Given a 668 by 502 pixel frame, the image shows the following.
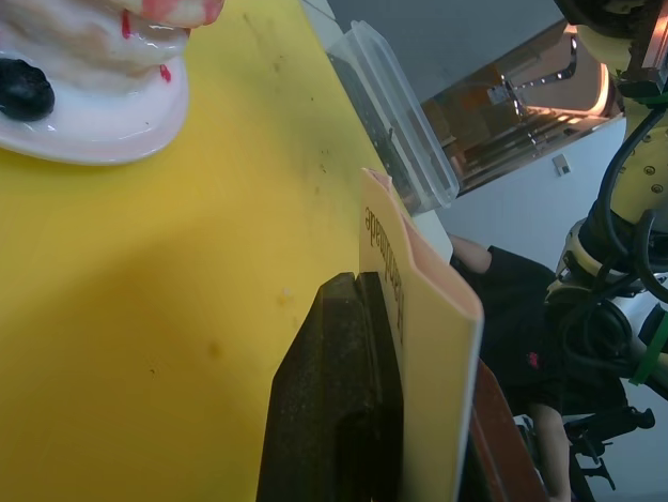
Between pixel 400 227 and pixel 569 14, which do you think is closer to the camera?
pixel 400 227

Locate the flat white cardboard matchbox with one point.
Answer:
(429,349)

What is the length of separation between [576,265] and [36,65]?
321 millimetres

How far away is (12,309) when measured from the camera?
3.74 inches

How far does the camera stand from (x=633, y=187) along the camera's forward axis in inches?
9.81

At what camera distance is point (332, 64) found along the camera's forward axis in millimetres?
428

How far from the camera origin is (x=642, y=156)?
0.786 ft

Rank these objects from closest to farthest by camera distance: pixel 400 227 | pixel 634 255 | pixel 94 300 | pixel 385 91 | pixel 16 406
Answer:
pixel 400 227 → pixel 16 406 → pixel 94 300 → pixel 634 255 → pixel 385 91

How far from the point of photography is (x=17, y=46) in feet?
0.332

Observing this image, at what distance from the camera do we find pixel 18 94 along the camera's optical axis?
0.323 ft

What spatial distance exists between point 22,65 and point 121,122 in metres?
0.033

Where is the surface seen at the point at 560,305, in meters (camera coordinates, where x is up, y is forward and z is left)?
(-0.041, 0.315, -0.169)

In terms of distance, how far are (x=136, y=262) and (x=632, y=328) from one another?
0.327m

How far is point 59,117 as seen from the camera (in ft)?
0.372

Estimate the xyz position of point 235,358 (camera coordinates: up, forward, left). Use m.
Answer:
(-0.037, 0.144, 0.034)

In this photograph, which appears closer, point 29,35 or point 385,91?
point 29,35

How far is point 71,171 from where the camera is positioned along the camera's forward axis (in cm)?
12.5

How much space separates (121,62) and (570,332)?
323 mm
